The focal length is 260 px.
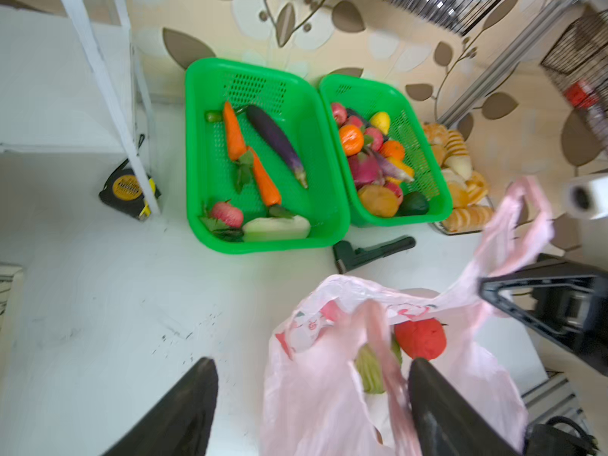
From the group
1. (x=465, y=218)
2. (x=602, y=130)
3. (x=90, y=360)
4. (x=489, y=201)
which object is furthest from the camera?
(x=489, y=201)

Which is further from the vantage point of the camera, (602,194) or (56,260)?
(56,260)

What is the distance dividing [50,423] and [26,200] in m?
0.293

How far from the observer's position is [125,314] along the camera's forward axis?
0.381m

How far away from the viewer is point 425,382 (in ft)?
0.261

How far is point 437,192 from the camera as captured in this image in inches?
22.98

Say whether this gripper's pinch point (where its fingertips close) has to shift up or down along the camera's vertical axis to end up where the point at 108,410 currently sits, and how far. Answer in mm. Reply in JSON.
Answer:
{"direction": "down", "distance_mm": 167}

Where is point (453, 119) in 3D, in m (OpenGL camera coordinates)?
(0.494, 0.335, -0.817)

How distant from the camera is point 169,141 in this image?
0.508m

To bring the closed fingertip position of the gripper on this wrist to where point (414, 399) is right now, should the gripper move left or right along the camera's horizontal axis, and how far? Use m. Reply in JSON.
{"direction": "right", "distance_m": 0.036}

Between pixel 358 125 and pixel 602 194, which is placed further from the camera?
pixel 358 125

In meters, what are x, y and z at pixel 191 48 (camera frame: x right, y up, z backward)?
(-0.213, 0.321, -0.496)

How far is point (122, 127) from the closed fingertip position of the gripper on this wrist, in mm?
304

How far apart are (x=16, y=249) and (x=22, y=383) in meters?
0.167

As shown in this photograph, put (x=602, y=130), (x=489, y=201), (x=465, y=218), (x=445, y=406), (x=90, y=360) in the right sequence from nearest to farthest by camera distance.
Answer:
(x=445, y=406) → (x=90, y=360) → (x=602, y=130) → (x=465, y=218) → (x=489, y=201)

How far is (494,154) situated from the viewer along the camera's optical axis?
727 mm

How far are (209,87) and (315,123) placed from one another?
220 mm

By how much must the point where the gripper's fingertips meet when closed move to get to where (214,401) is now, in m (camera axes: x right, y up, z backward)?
(-0.036, -0.009, -0.001)

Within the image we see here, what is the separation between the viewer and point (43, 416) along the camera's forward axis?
318mm

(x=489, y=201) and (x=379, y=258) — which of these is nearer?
(x=379, y=258)

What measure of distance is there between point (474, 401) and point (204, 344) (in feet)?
1.150

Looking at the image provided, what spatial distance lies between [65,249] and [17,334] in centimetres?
11.1

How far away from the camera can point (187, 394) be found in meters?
0.075

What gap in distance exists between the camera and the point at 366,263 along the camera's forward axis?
20.90 inches

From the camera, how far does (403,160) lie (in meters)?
0.666

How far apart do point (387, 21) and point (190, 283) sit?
618 mm

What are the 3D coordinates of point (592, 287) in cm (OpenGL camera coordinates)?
(22.5, -4.3, -18.7)
